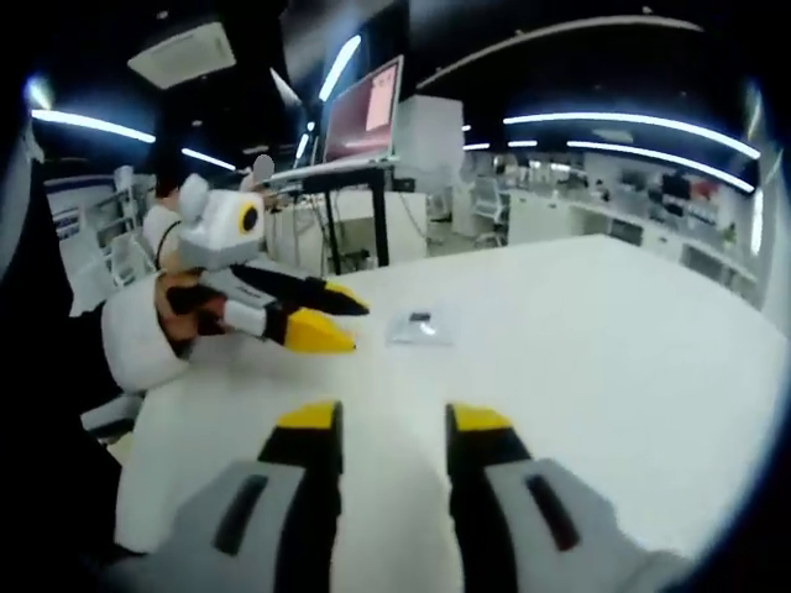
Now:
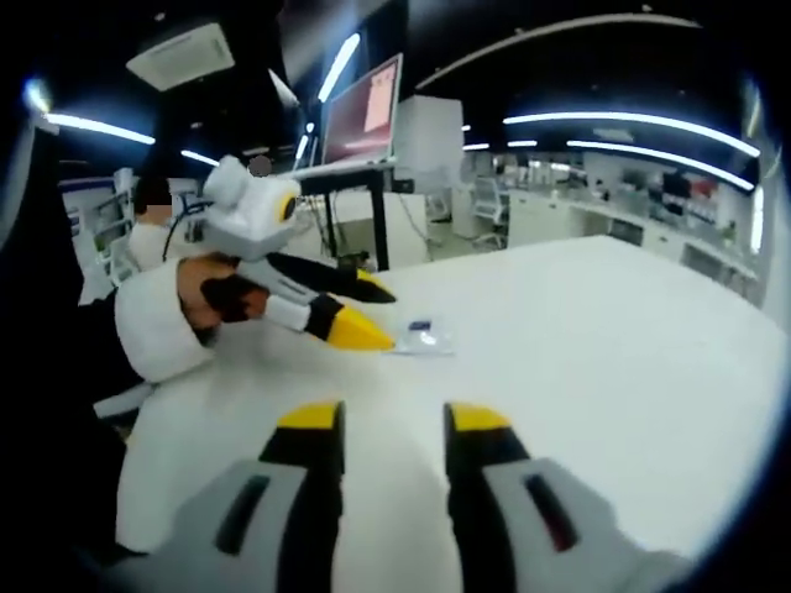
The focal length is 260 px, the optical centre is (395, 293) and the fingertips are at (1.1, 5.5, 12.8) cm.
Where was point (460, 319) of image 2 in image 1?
[459, 314]
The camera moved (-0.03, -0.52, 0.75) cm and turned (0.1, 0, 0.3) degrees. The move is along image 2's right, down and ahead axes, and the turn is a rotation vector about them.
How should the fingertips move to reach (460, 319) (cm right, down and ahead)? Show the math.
In image 1: (459, 314)
Lens distortion: small
Corrected for the turn = (459, 314) rotated by (-0.1, 0, -0.3) degrees = (459, 314)
Parallax in y = 314 - 319 = -5 px, too small to triangulate
Depth ≈ 27.4 cm
Right of the camera ≈ 7.1 cm
Down from the camera ≈ 2.8 cm
From the fingertips = (right, down, depth) - fingertips = (7.1, 2.8, 27.4) - (1.1, 5.5, 12.8) = (6.0, -2.7, 14.6) cm
Between the fingers? no
